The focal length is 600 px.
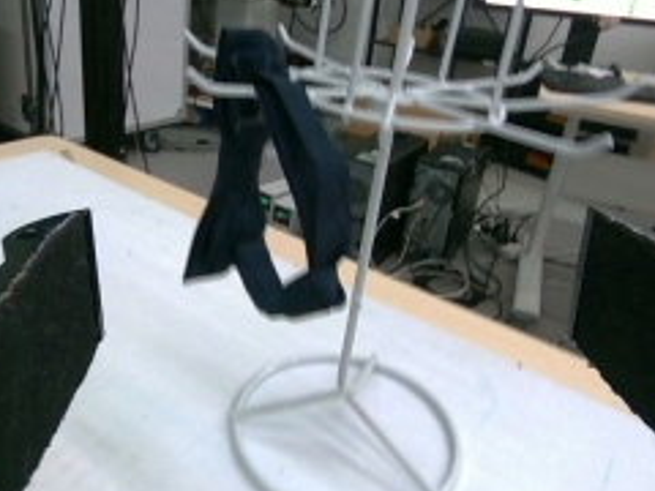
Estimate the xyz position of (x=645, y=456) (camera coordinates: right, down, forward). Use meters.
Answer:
(0.191, 0.128, 0.383)

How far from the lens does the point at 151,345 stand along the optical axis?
16.15 inches

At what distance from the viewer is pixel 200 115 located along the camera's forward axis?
10.060 ft

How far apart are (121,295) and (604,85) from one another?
1.377 meters

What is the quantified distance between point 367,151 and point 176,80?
1.343 m

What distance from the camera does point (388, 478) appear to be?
1.112ft

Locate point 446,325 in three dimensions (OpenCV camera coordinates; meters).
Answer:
(0.097, 0.066, 0.508)

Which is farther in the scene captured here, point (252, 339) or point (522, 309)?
point (522, 309)

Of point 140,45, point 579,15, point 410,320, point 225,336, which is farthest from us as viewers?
point 140,45

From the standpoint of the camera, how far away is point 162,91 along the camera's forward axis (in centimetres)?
266.6

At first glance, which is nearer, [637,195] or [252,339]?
[252,339]

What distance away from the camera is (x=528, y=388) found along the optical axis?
1.388 ft

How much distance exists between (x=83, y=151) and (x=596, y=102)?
108.5cm

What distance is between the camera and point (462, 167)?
1.816m

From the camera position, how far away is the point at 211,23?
124.31 inches

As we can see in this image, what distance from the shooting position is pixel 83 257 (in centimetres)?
8.9

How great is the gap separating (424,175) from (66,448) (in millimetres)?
1593

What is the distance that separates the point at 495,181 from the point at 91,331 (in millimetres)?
2802

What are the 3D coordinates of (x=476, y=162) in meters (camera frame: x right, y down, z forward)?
(0.460, -0.263, 1.902)

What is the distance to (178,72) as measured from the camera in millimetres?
2717

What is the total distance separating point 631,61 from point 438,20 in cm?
103.0

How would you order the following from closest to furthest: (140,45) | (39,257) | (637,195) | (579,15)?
(39,257)
(579,15)
(637,195)
(140,45)
